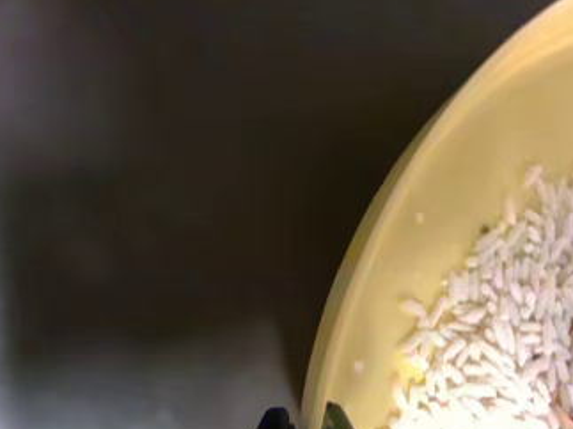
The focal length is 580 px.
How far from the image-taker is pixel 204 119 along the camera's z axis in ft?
0.370

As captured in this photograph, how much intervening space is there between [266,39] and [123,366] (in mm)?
70

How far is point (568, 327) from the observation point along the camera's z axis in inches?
4.91

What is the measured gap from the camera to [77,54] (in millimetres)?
103

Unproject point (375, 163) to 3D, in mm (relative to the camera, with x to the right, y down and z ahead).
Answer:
(20, -11, 127)

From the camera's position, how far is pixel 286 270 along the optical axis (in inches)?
4.80

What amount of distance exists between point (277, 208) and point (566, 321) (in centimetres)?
6.8

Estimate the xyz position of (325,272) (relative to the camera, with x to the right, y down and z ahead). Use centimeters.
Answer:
(0.9, 1.3, 12.5)

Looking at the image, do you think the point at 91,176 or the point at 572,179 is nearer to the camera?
the point at 91,176

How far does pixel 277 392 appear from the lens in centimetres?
12.4

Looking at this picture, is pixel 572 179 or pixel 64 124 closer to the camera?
pixel 64 124

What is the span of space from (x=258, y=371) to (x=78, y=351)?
37 millimetres

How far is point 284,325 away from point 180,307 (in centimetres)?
2.3

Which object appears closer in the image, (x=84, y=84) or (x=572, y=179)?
(x=84, y=84)

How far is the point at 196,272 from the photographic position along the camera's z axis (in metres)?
0.115

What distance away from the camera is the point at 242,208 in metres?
0.117

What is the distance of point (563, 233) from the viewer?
125 millimetres

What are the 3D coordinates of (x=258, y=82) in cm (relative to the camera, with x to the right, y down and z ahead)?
(-0.6, -2.6, 11.6)

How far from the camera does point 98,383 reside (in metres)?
0.110

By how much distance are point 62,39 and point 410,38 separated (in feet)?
0.234

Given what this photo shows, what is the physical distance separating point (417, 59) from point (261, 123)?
0.039 m
